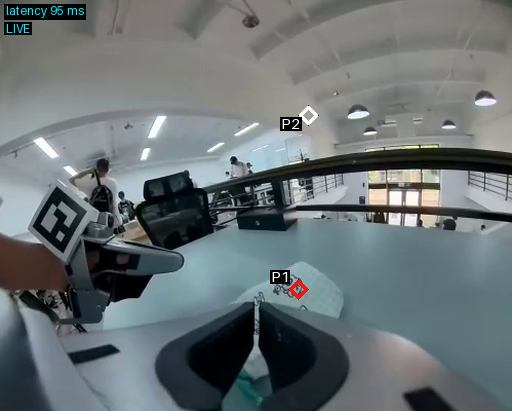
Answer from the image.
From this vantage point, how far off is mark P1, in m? 0.22 metres.
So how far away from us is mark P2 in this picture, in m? 4.37 metres.
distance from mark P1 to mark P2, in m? 5.29 metres.
